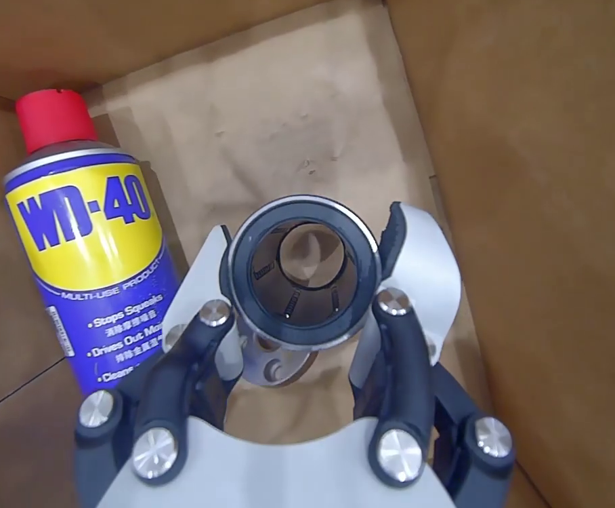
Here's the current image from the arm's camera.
**Which one is closer up, the spot at pixel <45, 462> or the spot at pixel <404, 76>?
A: the spot at pixel <404, 76>
B: the spot at pixel <45, 462>**
B

**What's the camera's distance to the spot at pixel <464, 454>?
A: 5 cm
B: 3 cm
C: 2 cm
D: 7 cm**
D

**Answer this for the image: the spot at pixel <594, 429> closer to the camera than the spot at pixel <59, 445>?
A: No
B: Yes**
B

